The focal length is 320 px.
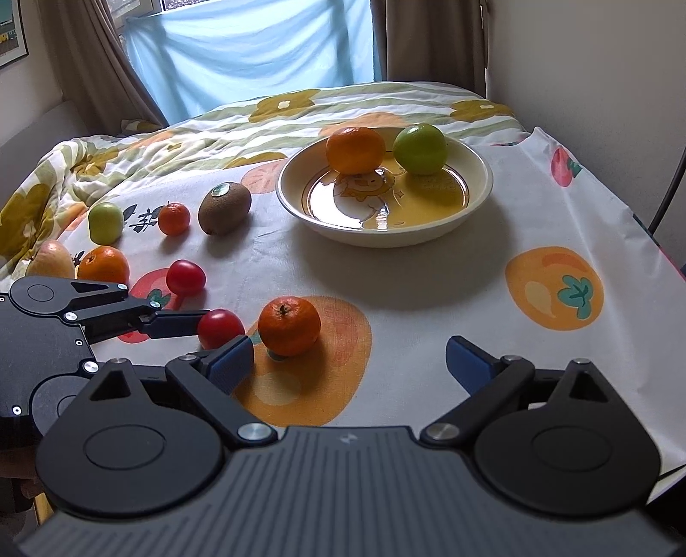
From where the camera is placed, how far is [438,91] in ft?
3.54

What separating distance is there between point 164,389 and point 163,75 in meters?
1.87

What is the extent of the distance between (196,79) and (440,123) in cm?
130.7

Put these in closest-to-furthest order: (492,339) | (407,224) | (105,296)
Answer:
(105,296) < (492,339) < (407,224)

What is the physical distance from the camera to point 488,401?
0.07m

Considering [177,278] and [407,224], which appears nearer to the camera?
[177,278]

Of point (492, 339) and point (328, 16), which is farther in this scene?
point (328, 16)

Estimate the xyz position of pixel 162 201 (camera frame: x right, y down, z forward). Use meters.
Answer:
(-0.247, -0.083, 0.371)

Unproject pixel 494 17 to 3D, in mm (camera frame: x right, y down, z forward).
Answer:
(621, -1034, 934)

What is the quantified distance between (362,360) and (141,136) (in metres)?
1.53

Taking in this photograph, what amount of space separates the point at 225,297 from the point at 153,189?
292mm

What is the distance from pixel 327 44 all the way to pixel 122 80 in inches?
43.62

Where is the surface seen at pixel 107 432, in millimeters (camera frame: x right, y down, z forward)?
(-49, 35, 45)

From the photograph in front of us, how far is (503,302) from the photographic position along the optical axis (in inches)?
8.05

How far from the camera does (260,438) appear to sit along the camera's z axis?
0.06 metres

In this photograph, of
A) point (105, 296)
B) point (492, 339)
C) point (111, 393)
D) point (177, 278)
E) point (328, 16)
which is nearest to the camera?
point (111, 393)

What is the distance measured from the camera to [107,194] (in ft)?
2.90

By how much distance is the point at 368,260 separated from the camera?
0.817 ft

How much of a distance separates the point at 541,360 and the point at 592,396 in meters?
0.12

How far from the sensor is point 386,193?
301 mm

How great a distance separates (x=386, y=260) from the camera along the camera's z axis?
247 millimetres

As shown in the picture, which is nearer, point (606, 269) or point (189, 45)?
point (606, 269)

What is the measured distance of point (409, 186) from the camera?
1.003ft
